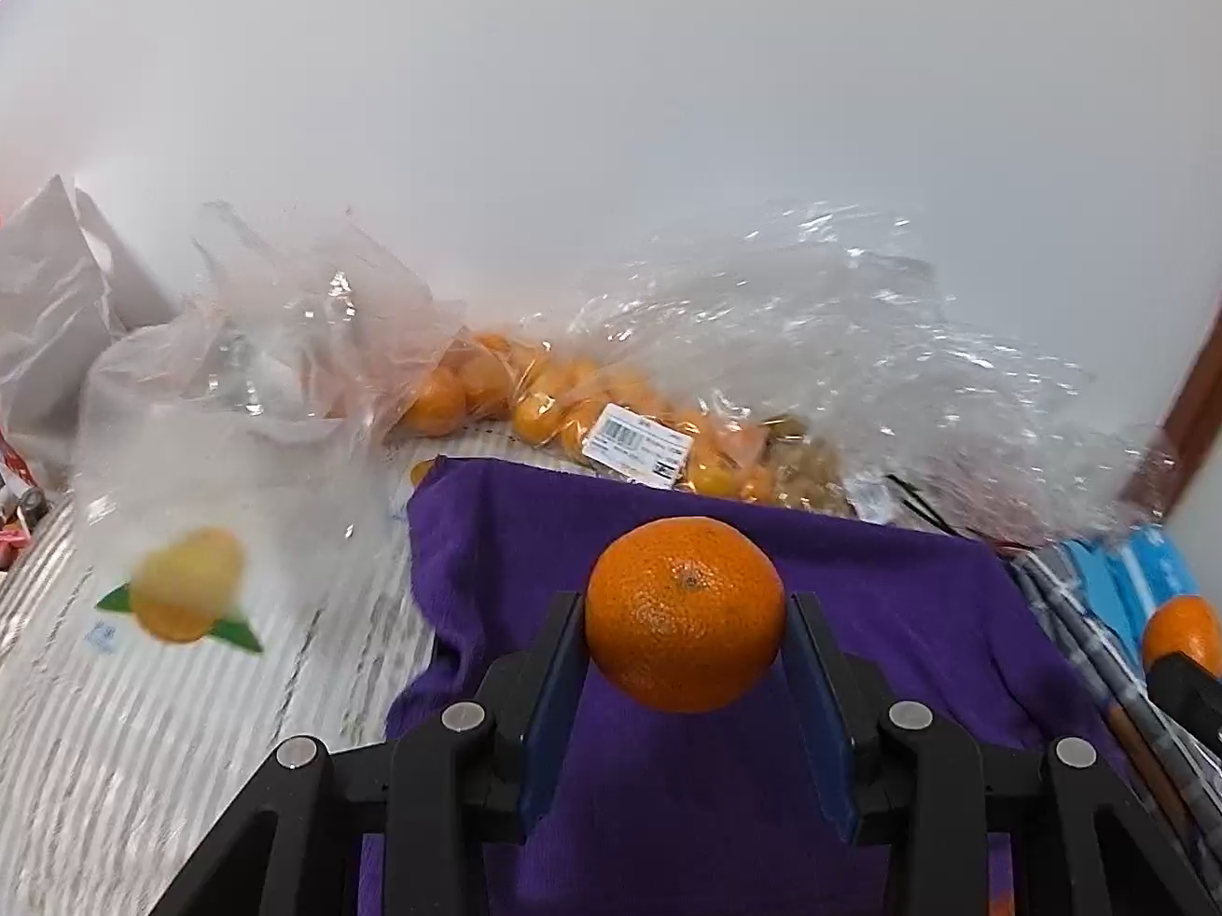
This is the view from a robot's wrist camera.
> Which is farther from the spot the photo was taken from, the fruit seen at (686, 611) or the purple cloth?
purple cloth
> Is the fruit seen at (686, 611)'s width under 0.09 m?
yes
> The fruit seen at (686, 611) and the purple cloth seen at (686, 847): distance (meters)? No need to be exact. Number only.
0.13
